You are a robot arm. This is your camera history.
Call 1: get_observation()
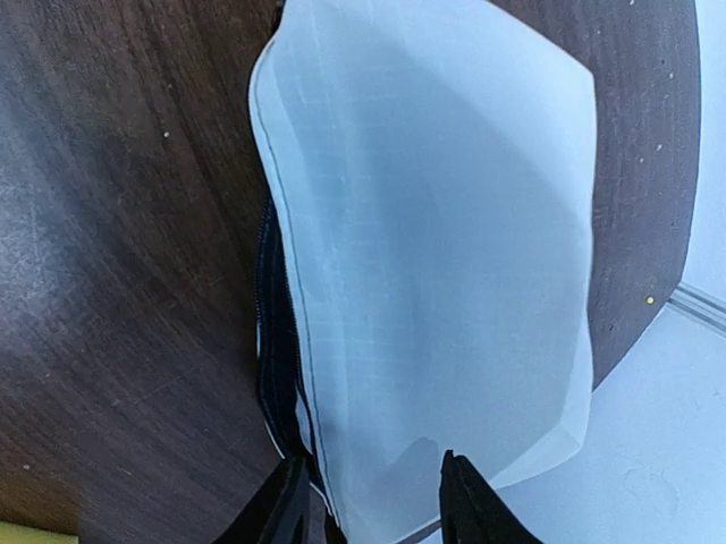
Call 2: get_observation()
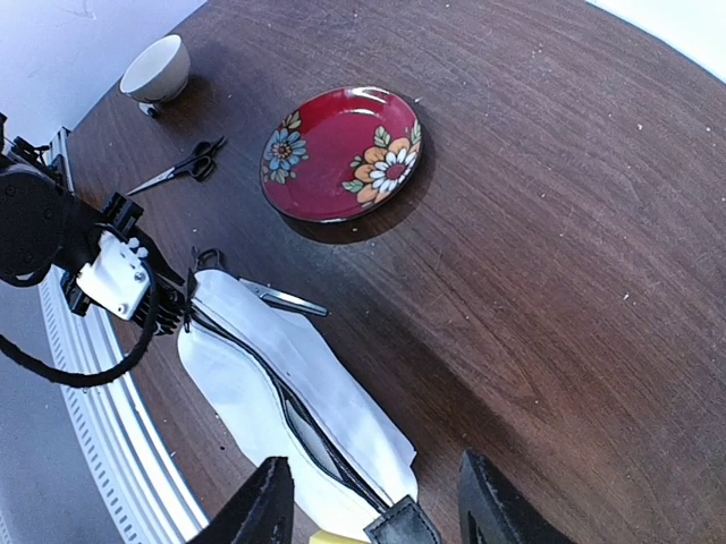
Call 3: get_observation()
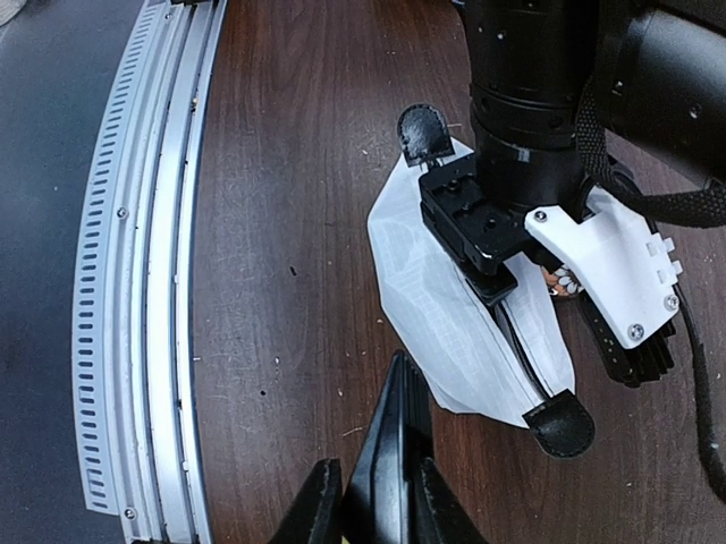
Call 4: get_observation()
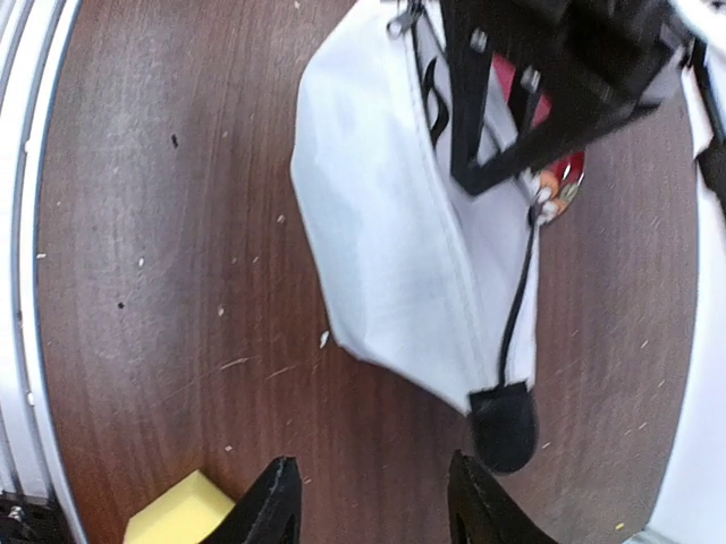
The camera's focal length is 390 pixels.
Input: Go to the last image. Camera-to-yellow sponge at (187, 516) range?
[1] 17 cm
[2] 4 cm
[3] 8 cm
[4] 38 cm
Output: [1]
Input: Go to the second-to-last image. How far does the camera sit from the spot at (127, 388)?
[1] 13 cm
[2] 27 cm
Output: [2]
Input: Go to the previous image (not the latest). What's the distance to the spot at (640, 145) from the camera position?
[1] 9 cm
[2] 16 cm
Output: [1]
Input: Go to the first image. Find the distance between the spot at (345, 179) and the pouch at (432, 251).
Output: 4 cm
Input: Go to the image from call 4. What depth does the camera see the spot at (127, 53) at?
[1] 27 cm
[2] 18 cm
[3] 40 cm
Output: [2]
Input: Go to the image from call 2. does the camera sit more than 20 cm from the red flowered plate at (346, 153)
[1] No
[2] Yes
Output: [2]
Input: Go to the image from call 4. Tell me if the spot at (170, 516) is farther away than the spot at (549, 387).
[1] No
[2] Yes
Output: [1]
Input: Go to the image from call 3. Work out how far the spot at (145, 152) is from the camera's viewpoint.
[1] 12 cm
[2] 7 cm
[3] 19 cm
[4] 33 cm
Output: [4]
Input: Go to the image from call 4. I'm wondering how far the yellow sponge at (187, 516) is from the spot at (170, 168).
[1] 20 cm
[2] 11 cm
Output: [1]
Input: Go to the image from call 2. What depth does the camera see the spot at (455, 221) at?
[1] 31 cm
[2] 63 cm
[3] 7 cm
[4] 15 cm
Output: [1]
